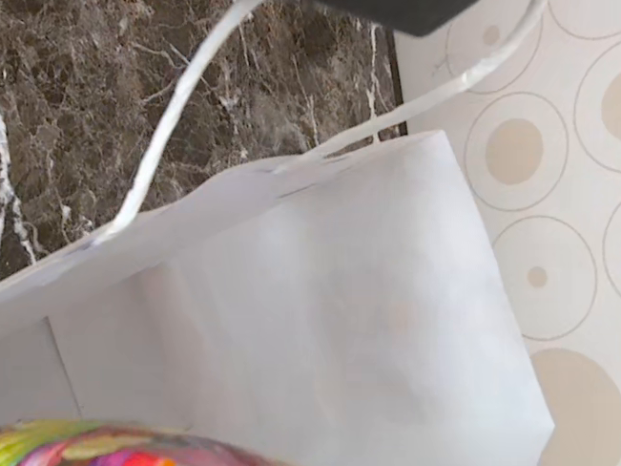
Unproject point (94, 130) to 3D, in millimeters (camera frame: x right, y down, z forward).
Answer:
(-155, -69, 446)

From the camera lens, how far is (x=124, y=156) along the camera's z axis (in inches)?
18.00

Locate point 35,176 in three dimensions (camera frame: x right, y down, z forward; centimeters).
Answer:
(-18.3, -3.5, 41.0)

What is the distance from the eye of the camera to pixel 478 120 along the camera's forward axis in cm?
65.1

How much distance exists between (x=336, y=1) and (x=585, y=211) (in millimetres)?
515

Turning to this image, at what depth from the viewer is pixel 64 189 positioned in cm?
42.2

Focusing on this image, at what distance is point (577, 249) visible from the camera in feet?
1.885

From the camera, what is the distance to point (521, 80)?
2.037ft

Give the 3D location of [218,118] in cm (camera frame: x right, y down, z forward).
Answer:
(-7.7, -8.8, 52.3)

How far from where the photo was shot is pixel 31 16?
1.421 ft

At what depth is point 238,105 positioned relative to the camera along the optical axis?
21.21 inches

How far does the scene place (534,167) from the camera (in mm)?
607

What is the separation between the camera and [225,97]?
531 mm
